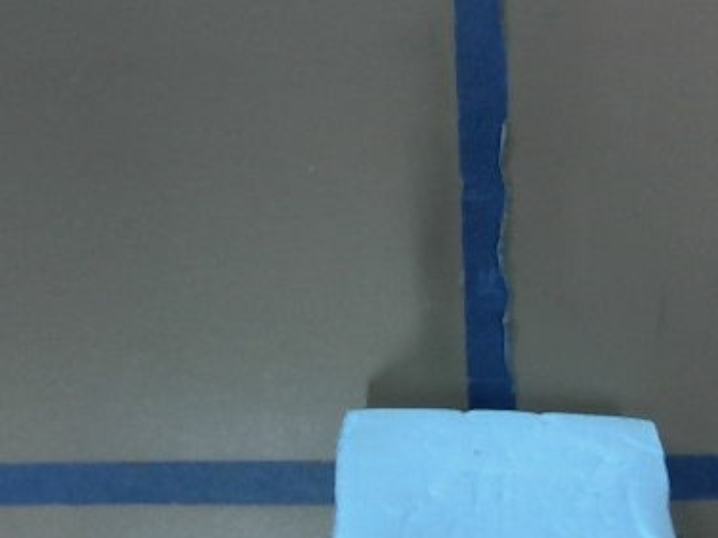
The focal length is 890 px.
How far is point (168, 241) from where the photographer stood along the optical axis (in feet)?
0.63

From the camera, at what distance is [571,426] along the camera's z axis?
0.17 meters

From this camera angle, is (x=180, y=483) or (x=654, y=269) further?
(x=180, y=483)

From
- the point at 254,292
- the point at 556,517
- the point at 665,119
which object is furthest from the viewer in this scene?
the point at 254,292

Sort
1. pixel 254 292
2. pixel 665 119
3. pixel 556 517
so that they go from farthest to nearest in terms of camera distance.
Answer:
pixel 254 292 → pixel 665 119 → pixel 556 517

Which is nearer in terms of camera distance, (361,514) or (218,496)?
(361,514)

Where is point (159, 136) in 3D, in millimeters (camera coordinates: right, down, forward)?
(-41, -28, 189)

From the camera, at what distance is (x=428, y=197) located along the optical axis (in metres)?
0.18

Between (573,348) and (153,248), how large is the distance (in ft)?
0.30

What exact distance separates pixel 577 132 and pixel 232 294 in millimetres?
79

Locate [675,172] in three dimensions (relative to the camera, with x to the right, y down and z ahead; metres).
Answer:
(0.062, -0.019, 0.171)

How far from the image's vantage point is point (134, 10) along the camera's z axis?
185mm

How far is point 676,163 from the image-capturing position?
0.559 feet

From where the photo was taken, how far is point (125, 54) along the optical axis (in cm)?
18.7

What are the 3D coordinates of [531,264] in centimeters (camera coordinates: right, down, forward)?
(3.5, -0.1, 17.9)

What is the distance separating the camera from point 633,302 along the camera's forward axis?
17.6 centimetres

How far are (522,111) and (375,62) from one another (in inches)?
1.22

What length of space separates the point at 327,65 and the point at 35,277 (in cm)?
7.9

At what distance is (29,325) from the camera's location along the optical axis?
201mm

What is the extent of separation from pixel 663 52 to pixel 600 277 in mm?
46

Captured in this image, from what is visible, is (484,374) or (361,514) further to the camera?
(484,374)

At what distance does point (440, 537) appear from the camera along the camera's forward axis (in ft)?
0.47

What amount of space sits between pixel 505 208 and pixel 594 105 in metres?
0.03
